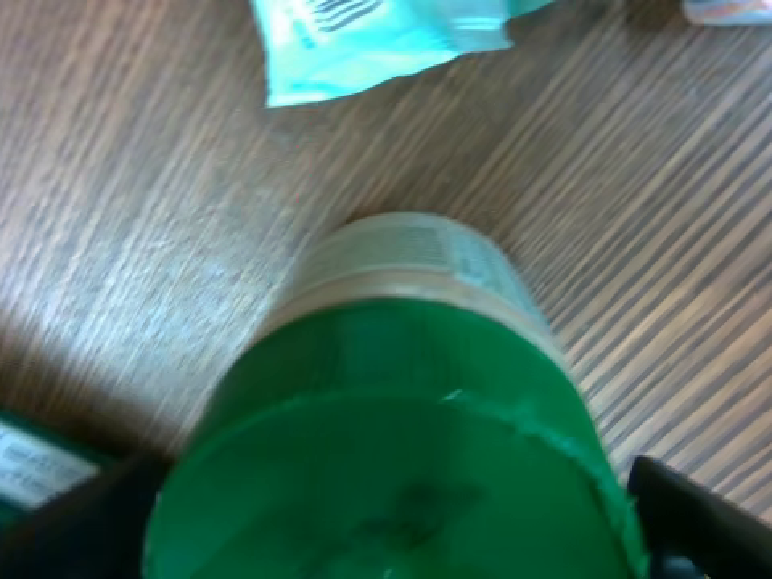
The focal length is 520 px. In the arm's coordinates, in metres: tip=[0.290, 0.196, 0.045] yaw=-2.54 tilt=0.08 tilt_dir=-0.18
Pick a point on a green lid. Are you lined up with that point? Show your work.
Green lid: pixel (393, 459)
Going straight down, the gripper lands at: (402, 339)
Offset right in the picture ~ 0.002 m
Offset up in the picture ~ 0.028 m, after correcting for the viewing angle (in raw pixels, the point is below the landing spot)
Picture right, in the arm's axes = (cos(yaw), sin(yaw)) = (cos(-2.54), sin(-2.54)) = (-0.824, -0.566)
Picture up, in the arm's axes = (-sin(yaw), cos(yaw)) = (0.566, -0.824)
Move = offset right * picture right + offset up * picture up = 0.002 * (-0.824, -0.566) + 0.028 * (0.566, -0.824) = (0.014, -0.024) m
Target = tip + move = (0.290, 0.196) + (0.014, -0.024) = (0.304, 0.172) m
Distance to move = sqrt(0.014**2 + (-0.024)**2) = 0.028 m
Lined up (within 0.02 m)? 0.028 >= 0.02, so no
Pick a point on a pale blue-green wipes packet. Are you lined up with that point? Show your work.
Pale blue-green wipes packet: pixel (343, 45)
Going straight down, the gripper lands at: (402, 339)
Offset right in the picture ~ -0.012 m
Offset up in the picture ~ 0.074 m
Picture right, in the arm's axes = (cos(yaw), sin(yaw)) = (cos(-2.54), sin(-2.54)) = (-0.824, -0.566)
Picture up, in the arm's axes = (-sin(yaw), cos(yaw)) = (0.566, -0.824)
Move = offset right * picture right + offset up * picture up = -0.012 * (-0.824, -0.566) + 0.074 * (0.566, -0.824) = (0.052, -0.054) m
Target = tip + move = (0.290, 0.196) + (0.052, -0.054) = (0.342, 0.142) m
Distance to move = sqrt(0.052**2 + (-0.054)**2) = 0.075 m
Lined up (within 0.02 m)? 0.075 >= 0.02, so no
